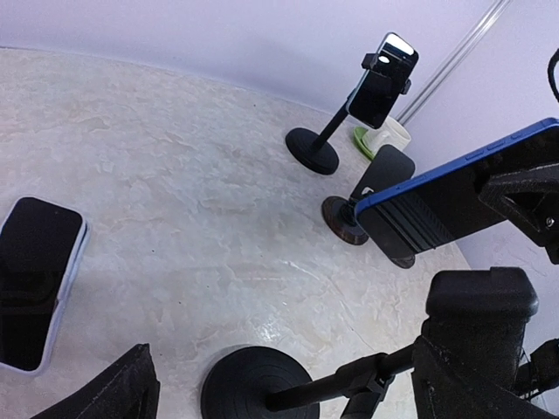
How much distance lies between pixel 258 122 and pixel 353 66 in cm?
32.3

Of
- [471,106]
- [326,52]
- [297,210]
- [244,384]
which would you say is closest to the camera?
[244,384]

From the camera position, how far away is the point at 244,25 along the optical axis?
51.9 centimetres

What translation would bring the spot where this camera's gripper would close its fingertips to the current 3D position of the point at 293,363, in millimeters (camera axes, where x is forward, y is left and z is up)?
(179, -12, -97)

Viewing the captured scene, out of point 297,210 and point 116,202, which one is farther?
point 297,210

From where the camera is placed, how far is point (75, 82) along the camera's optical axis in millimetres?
365

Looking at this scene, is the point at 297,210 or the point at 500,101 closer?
the point at 297,210

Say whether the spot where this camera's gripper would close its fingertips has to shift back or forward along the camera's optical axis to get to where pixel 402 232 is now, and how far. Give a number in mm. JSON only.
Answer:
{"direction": "forward", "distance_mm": 99}

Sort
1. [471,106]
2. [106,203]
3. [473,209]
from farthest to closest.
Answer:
[471,106] > [106,203] > [473,209]

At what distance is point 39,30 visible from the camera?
1.165 ft

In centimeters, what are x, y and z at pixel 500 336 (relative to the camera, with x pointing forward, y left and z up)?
(6.9, -6.4, -3.7)

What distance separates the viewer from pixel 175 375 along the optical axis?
22.1 cm

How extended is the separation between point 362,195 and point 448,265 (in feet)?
1.074

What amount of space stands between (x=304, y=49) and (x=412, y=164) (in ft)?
1.204

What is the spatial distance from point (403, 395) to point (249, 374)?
0.711 ft

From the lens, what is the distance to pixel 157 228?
30.4cm

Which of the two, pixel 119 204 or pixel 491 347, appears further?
pixel 119 204

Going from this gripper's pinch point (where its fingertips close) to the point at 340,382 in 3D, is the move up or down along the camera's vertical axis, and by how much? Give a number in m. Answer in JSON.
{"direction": "down", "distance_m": 0.052}

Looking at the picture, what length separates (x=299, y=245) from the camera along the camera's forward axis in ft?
1.304

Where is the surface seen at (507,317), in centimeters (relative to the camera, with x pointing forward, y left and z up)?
(6.8, -6.4, -3.0)

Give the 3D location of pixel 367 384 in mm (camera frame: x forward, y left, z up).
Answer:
(139, -45, -91)

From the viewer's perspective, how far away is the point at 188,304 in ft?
0.885

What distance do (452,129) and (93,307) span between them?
0.926 metres

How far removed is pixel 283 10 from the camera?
516mm

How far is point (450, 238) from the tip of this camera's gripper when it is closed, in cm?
15.6

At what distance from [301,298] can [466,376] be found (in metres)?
0.287

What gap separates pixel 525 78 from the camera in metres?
0.588
